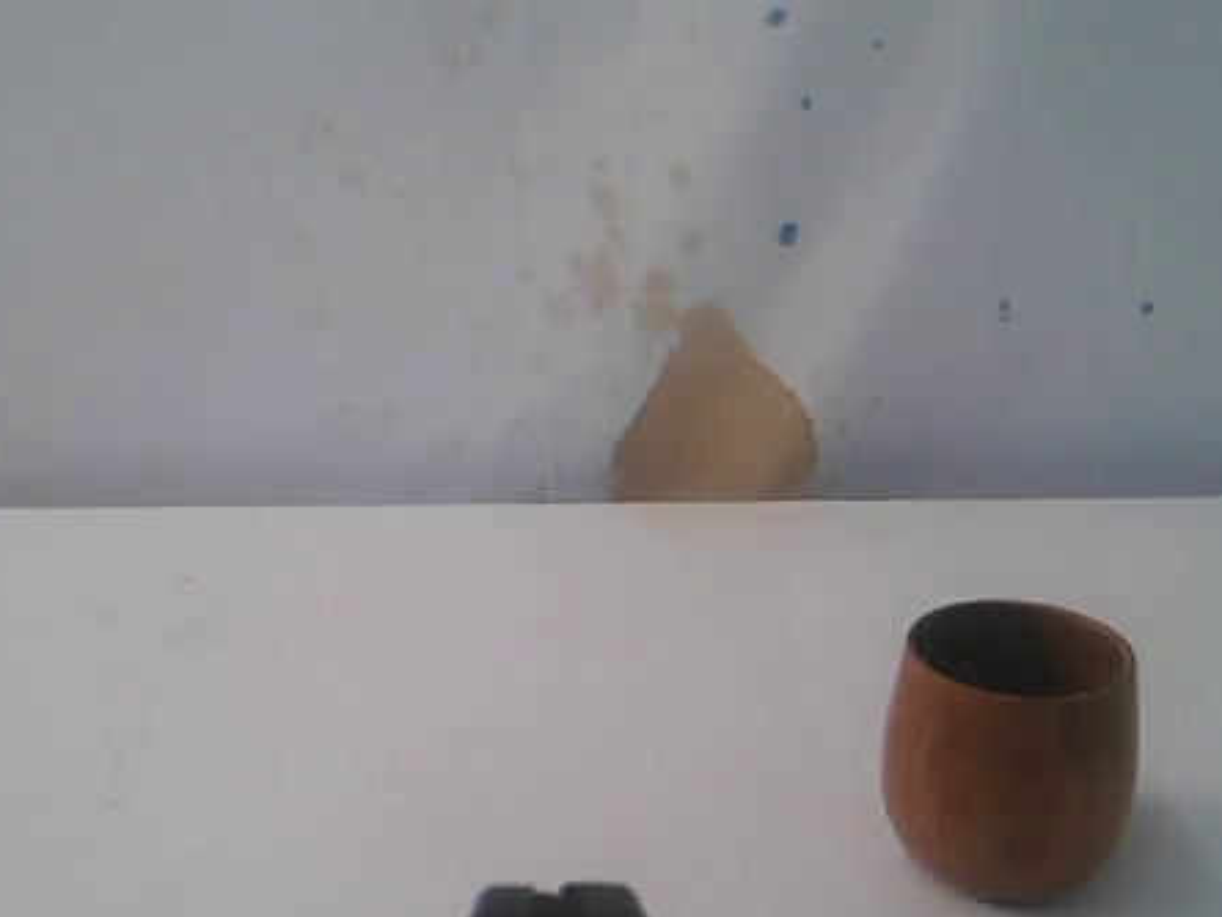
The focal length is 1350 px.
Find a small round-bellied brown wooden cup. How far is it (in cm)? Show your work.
Position in the image: (1011, 728)
Edge pixels: (1010, 601), (1010, 901)
Apparent size = 901 - 601 = 300 px
Real size ≈ 9.2 cm
Distance from the camera = focal length · real size / apparent size = 1350 · 9.2 / 300 = 41.4 cm
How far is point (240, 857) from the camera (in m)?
0.452
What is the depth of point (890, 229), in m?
0.628
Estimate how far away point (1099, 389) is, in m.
0.670
